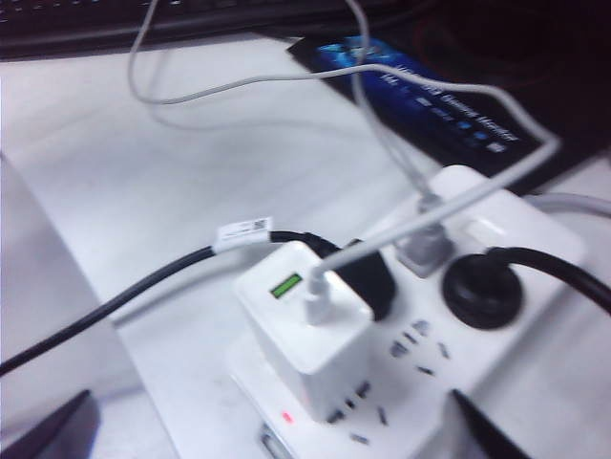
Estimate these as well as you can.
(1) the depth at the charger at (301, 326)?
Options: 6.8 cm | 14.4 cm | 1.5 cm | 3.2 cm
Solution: 14.4 cm
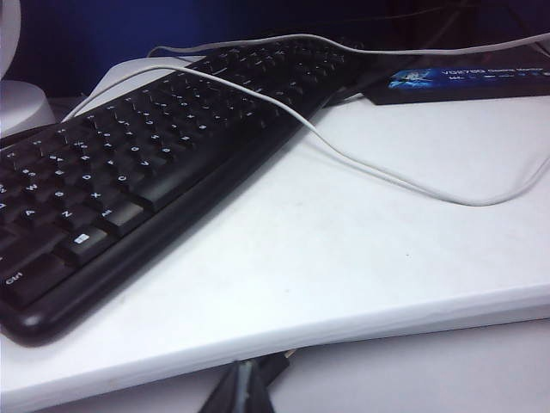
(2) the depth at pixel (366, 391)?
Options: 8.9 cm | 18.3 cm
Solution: 18.3 cm
